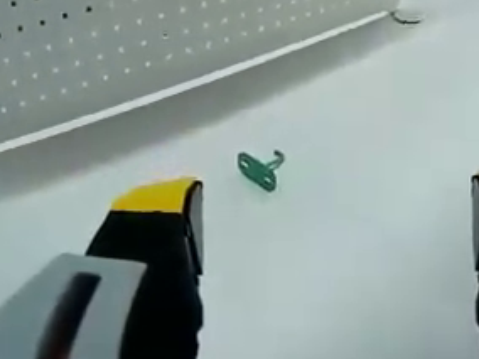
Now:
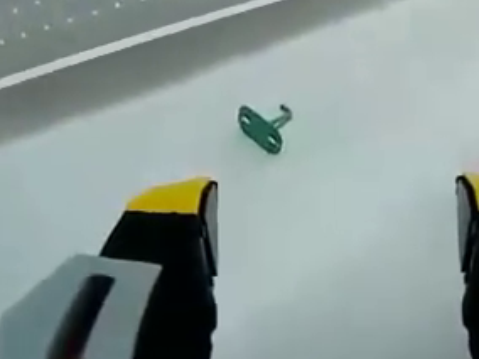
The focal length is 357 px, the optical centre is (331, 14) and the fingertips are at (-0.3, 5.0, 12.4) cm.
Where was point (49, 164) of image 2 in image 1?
[73, 208]
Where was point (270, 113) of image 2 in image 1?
[265, 158]
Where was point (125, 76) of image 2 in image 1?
[134, 134]
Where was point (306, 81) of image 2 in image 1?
[299, 128]
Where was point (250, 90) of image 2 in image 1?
[248, 139]
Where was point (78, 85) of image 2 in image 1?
[92, 142]
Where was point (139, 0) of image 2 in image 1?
[144, 66]
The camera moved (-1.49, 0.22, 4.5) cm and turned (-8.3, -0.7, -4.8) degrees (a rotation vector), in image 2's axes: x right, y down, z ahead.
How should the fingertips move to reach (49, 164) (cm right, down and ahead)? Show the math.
In image 1: (73, 208)
Lens distortion: too large to triangulate
Depth ~ 18.8 cm
Right of the camera ~ -21.2 cm
Down from the camera ~ 11.3 cm
From the fingertips = (right, down, depth) - fingertips = (-21.2, 11.3, 18.8) - (-0.3, 5.0, 12.4) = (-20.9, 6.3, 6.4) cm
If I closed now, would that point be between the fingertips? no
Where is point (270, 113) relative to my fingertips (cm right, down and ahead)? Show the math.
In image 1: (265, 158)
Lens distortion: too large to triangulate
Depth ~ 27.7 cm
Right of the camera ~ -4.9 cm
Down from the camera ~ 8.0 cm
From the fingertips = (right, down, depth) - fingertips = (-4.9, 8.0, 27.7) - (-0.3, 5.0, 12.4) = (-4.6, 3.0, 15.3) cm
If I closed now, would that point be between the fingertips? no
